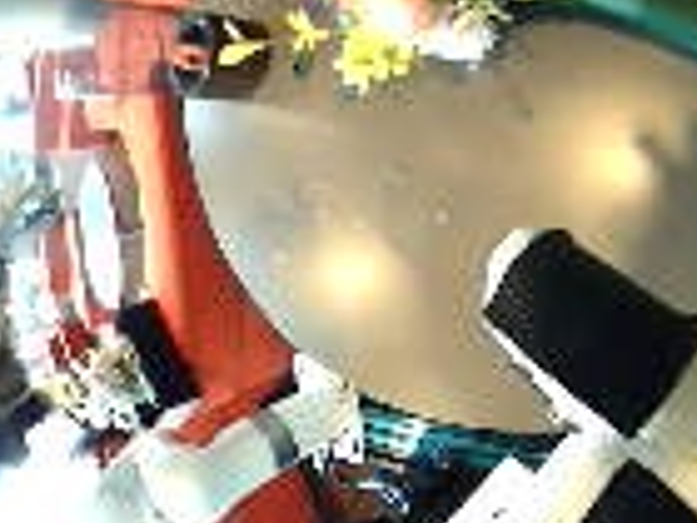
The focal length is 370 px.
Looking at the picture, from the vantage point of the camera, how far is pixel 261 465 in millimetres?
457

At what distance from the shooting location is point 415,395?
408 mm

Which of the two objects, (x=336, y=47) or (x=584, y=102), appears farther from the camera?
(x=336, y=47)

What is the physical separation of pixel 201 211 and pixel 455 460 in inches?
37.13

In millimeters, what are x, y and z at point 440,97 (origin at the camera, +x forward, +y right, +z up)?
(343, 84, 157)

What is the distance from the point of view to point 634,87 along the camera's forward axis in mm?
234

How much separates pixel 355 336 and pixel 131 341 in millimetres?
927

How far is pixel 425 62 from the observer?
1.134 feet

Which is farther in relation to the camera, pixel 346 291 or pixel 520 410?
pixel 346 291

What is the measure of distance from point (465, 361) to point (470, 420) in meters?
0.069

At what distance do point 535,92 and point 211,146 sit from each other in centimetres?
49.2

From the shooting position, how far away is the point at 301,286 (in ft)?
1.665

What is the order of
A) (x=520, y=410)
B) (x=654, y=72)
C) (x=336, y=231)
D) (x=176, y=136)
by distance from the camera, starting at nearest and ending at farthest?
(x=654, y=72) < (x=520, y=410) < (x=336, y=231) < (x=176, y=136)

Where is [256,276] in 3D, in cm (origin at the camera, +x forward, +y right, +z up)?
(57.5, -14.2, -2.0)

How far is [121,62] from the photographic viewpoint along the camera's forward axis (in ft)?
1.217

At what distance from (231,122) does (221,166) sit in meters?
0.074

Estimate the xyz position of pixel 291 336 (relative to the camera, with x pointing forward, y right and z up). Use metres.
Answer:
(0.543, -0.085, -0.108)

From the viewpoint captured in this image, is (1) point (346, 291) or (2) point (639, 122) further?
(1) point (346, 291)

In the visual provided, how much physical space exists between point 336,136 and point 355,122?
3.2cm

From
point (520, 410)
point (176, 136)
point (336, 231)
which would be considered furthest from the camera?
point (176, 136)

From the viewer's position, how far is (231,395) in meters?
1.329

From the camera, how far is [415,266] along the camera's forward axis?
1.271ft

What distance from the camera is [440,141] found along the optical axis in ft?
1.150
